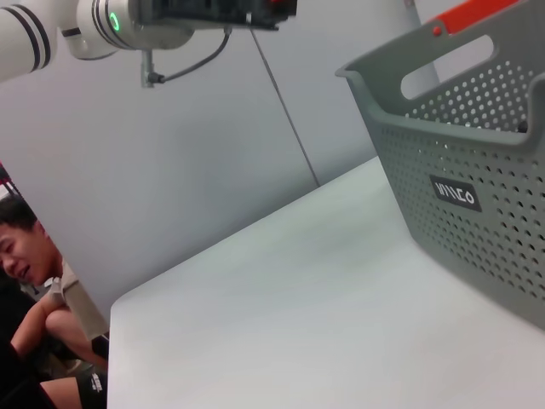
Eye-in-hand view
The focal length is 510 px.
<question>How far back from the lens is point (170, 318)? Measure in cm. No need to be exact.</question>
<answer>64 cm</answer>
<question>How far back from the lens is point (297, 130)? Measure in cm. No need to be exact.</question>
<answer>83 cm</answer>
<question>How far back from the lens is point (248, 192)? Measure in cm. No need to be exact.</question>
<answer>82 cm</answer>
